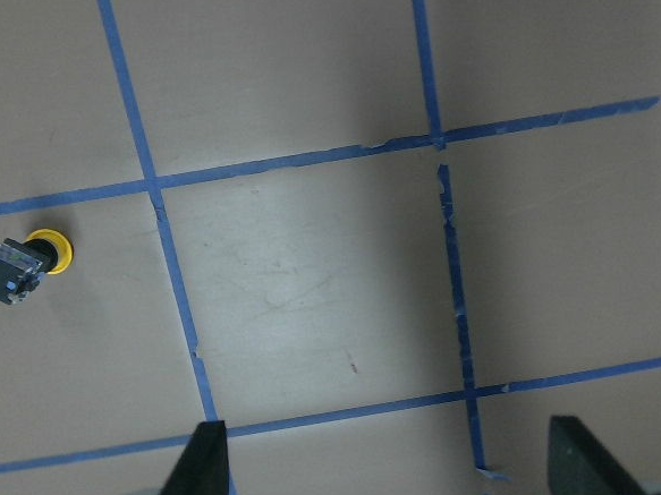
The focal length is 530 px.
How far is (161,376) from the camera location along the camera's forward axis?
1.638 ft

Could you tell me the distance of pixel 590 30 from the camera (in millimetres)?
405

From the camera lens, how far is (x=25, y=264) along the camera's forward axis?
1.368 feet

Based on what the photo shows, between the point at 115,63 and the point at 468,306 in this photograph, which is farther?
the point at 468,306

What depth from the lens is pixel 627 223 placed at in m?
0.45

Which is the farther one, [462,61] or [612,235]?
[612,235]

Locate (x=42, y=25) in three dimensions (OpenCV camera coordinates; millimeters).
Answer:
(-218, -169, 406)

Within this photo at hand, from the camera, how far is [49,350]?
492 millimetres

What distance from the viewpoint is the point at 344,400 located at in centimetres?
50.7

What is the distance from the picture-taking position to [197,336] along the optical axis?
487 mm

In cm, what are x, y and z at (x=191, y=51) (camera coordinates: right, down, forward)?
(-10.8, -15.2, 41.1)

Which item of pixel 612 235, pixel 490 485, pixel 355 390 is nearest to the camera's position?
pixel 612 235

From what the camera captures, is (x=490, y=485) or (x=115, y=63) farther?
(x=490, y=485)

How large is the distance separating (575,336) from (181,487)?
456 mm

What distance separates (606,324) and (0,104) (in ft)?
1.80

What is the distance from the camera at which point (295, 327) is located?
1.588 feet

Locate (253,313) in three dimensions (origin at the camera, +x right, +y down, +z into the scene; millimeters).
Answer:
(-69, 59, 480)

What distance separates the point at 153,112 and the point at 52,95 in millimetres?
79

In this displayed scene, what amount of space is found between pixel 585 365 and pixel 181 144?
416mm

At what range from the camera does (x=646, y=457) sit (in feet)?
1.73

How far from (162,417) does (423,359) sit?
0.25 m

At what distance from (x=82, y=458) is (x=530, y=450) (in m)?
0.44

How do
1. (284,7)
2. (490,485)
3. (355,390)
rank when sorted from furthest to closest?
(490,485)
(355,390)
(284,7)
